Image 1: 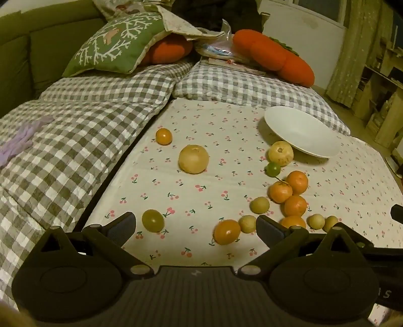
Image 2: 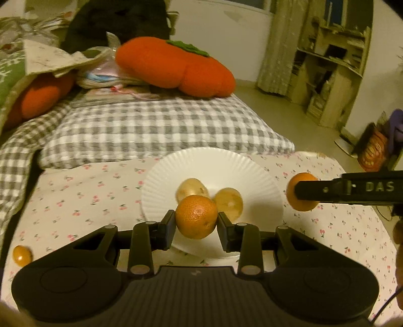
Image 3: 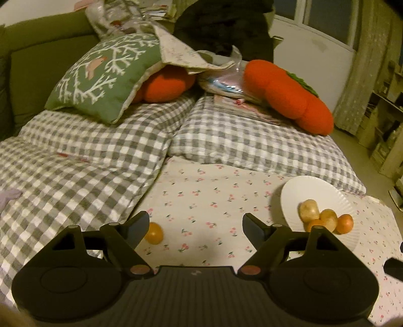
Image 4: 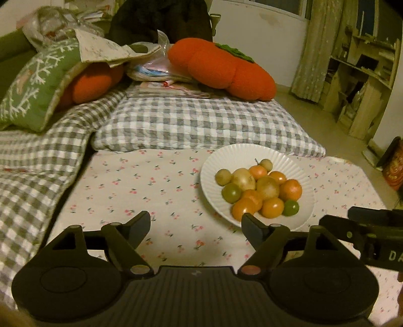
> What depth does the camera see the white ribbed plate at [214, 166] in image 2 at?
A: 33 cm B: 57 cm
A
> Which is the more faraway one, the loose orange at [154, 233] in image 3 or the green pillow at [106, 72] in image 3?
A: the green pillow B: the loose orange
A
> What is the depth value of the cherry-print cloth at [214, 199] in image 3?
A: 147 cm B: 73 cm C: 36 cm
C
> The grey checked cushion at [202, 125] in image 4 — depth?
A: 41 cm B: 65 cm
A
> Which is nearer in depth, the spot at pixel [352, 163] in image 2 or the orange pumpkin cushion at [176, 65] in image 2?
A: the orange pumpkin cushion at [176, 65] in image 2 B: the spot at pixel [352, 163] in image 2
A
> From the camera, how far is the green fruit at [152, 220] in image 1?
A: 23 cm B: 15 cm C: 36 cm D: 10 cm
A
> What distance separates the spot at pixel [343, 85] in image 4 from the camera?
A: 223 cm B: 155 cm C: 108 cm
B
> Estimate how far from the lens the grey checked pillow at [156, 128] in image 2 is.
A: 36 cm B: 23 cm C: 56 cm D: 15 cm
A
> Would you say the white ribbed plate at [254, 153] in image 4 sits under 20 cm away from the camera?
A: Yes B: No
B
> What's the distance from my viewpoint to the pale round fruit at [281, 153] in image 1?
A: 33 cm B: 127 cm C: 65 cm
A
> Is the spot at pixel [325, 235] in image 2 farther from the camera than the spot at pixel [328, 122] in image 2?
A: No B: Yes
A
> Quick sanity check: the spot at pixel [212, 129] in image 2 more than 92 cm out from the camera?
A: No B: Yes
A
